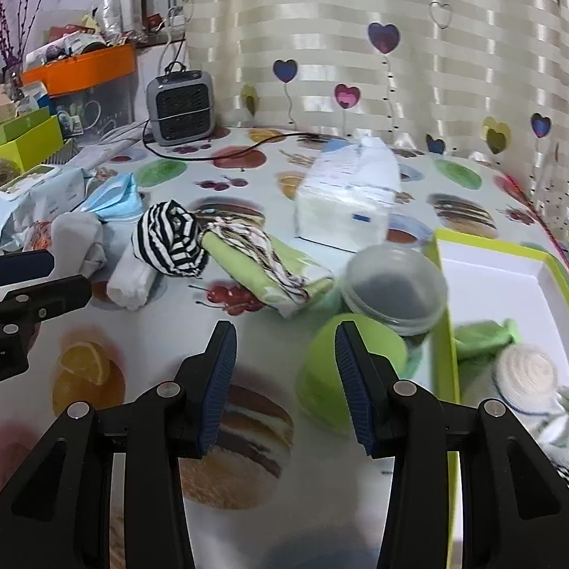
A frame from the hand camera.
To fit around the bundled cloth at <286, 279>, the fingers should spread 47 millimetres.
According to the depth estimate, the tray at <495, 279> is 260 millimetres from the camera.
